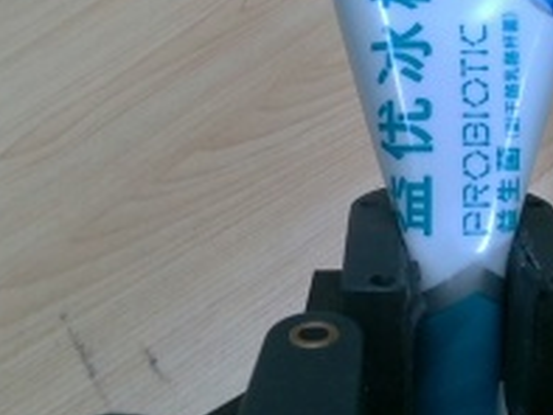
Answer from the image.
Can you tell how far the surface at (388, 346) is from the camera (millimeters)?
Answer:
Around 78 millimeters
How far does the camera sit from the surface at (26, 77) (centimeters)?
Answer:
Around 30 centimeters
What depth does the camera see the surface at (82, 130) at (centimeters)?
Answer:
Around 29 centimeters
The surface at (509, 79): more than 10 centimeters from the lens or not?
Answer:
No
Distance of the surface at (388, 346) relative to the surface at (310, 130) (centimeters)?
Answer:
Around 19 centimeters
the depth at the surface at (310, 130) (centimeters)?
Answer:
Around 26 centimeters
